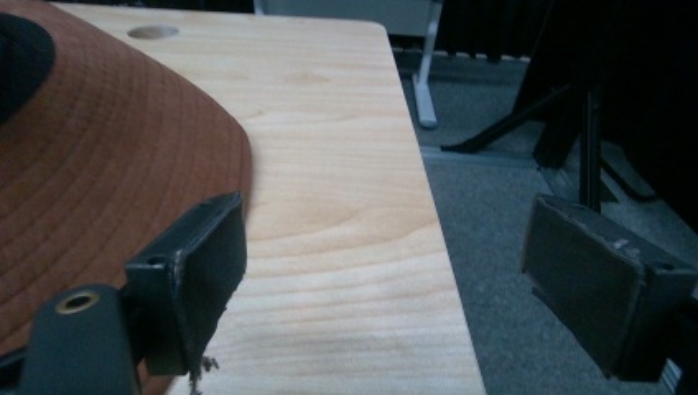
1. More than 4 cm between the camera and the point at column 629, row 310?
Yes
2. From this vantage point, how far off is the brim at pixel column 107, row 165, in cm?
14.4
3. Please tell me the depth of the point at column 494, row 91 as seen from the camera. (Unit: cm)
176.8
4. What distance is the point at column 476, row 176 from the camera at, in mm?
1223
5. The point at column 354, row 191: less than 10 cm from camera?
No
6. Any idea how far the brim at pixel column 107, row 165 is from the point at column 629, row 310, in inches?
6.7
